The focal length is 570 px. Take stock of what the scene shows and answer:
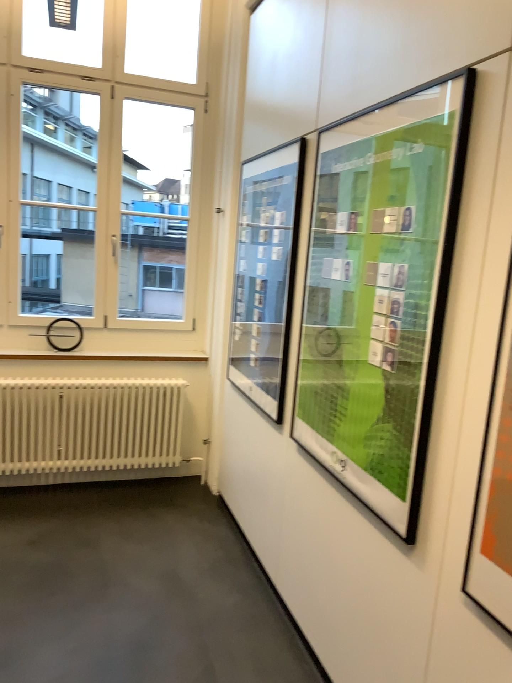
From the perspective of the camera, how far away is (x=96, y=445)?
3734mm

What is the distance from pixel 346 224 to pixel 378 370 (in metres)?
0.58

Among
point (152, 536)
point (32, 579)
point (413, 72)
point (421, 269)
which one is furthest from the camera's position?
point (152, 536)

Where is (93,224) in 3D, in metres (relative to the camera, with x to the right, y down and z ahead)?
(-1.07, -0.73, 3.77)

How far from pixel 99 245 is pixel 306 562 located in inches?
96.0

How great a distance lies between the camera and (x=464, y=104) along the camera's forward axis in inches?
58.1

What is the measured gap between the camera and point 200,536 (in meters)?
3.20

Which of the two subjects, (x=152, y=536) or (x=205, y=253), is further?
(x=205, y=253)

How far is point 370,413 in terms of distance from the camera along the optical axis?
186 centimetres

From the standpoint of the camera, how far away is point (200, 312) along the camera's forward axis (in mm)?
3977

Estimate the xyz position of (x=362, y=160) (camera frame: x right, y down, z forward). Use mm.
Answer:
(375, -605, 1979)

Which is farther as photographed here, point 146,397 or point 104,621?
point 146,397

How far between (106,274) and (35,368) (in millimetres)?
767

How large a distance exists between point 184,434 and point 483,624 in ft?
9.05

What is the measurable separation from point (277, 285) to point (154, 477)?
1877mm

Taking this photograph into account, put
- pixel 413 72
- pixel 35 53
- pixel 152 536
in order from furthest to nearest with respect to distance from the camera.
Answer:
pixel 35 53, pixel 152 536, pixel 413 72

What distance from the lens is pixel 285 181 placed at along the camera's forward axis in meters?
2.70

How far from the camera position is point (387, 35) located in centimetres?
187

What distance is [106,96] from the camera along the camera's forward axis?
11.9 ft

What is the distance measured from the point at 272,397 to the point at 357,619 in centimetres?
111

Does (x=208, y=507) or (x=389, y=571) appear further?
(x=208, y=507)

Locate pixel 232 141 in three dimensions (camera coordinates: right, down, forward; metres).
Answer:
(-0.14, -1.17, 3.44)

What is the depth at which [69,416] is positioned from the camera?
3.65 meters
